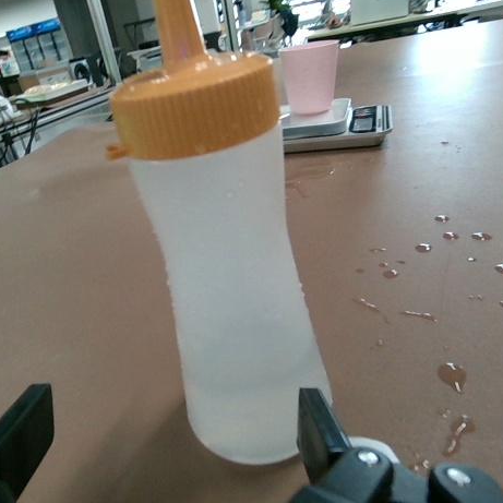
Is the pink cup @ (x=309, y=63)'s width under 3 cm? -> No
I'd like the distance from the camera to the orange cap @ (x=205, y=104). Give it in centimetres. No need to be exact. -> 11 cm
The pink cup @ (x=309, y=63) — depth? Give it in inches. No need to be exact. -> 21 in
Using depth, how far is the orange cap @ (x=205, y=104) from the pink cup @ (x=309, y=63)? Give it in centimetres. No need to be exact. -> 47 cm
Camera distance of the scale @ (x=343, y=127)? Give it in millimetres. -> 523 mm
